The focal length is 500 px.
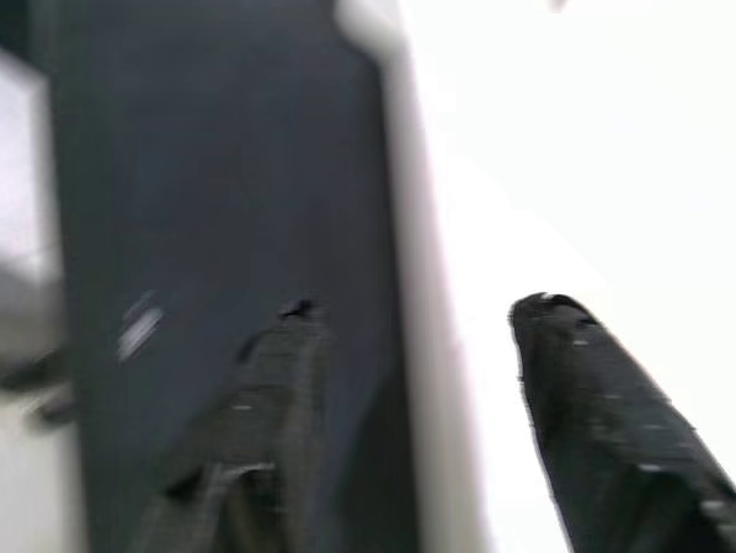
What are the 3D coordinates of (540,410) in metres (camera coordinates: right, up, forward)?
(0.030, -0.023, 0.085)

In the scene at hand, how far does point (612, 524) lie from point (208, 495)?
5.2 centimetres

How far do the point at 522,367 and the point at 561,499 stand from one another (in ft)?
0.078

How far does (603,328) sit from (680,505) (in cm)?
3.2

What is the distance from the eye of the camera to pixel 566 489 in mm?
77

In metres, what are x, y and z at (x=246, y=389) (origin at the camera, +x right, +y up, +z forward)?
(-0.017, -0.016, 0.071)

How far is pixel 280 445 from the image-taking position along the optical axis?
0.063 meters

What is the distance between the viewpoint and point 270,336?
0.275ft

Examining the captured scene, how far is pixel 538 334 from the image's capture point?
85mm

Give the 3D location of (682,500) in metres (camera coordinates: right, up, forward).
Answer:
(0.036, -0.026, 0.057)

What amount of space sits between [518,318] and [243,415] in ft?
0.174

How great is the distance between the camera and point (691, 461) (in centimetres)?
5.9

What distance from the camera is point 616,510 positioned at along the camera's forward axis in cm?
6.5

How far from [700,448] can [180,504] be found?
0.209ft

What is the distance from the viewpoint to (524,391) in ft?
0.308

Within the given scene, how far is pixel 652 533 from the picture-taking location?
0.061 metres

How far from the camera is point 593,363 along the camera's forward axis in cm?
7.3
